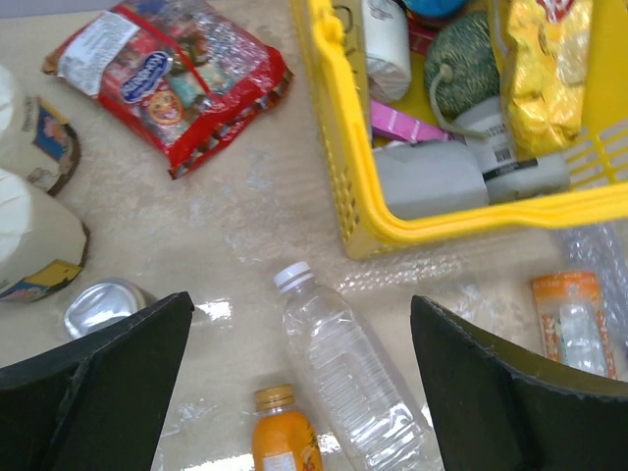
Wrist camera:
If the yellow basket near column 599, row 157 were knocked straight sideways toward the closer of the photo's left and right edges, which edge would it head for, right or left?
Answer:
right
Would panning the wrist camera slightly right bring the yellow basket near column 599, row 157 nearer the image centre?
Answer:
yes
